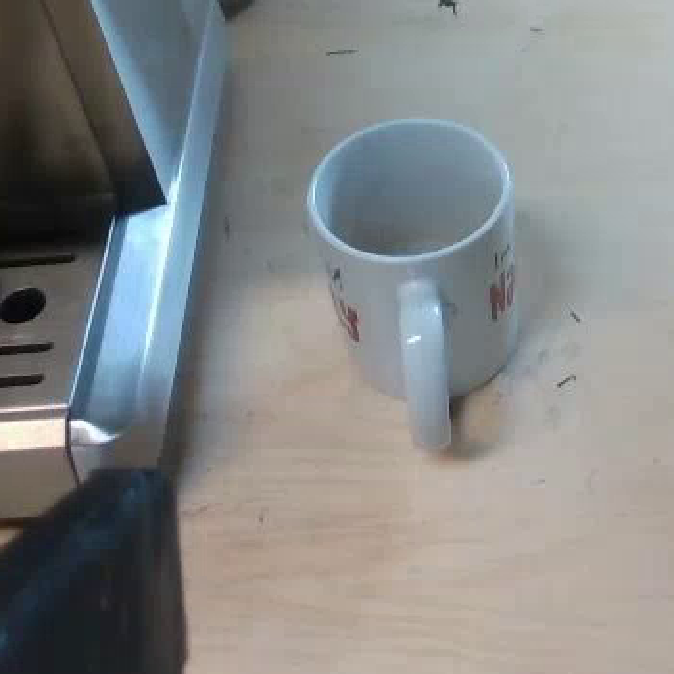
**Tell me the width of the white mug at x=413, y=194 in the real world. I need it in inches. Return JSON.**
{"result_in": 3.0}

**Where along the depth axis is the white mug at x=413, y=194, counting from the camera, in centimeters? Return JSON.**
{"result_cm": 52.2}

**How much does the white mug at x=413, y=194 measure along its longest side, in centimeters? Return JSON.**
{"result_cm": 13.8}

